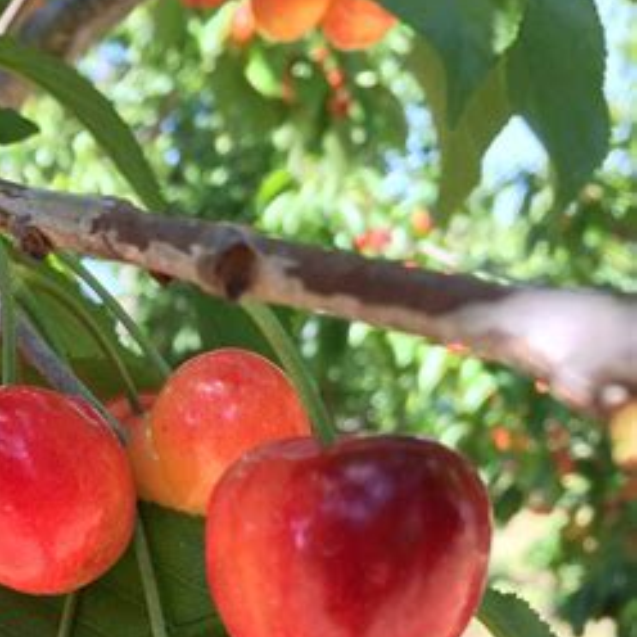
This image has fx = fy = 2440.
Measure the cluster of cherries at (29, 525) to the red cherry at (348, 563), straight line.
4.3 cm
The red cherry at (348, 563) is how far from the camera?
21.2 cm
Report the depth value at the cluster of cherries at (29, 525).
24.5 cm
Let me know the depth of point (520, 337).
15.4 cm
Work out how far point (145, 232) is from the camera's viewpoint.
19.2 cm
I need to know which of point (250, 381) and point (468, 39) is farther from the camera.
point (468, 39)
